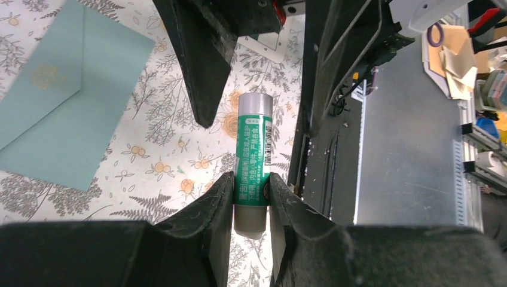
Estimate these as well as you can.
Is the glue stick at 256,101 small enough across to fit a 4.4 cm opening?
Yes
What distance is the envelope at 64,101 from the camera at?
It's about 30.0 cm away.
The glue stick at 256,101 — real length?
Estimated 7.6 cm.
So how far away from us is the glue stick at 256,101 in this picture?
13.8 cm, roughly.
